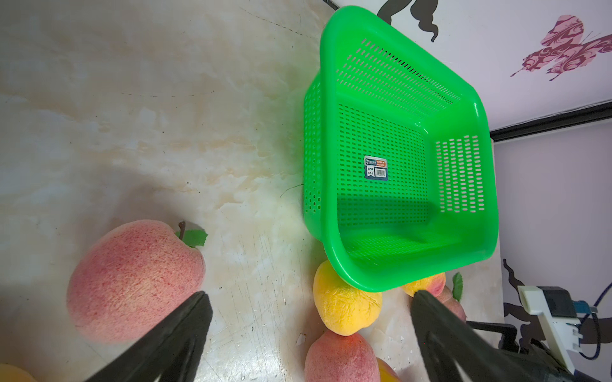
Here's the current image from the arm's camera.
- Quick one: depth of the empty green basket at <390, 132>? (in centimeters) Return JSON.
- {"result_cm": 37.3}
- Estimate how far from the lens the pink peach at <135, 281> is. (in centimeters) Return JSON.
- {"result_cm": 12.5}
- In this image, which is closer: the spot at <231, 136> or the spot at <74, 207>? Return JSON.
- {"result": "spot at <74, 207>"}
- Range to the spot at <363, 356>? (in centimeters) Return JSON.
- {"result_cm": 22.0}
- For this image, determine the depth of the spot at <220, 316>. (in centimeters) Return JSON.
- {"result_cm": 20.7}
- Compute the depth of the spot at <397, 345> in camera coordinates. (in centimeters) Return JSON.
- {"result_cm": 33.8}
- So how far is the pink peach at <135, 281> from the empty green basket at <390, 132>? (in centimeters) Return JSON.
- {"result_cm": 37.5}
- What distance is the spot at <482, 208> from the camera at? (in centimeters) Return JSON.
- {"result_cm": 35.9}
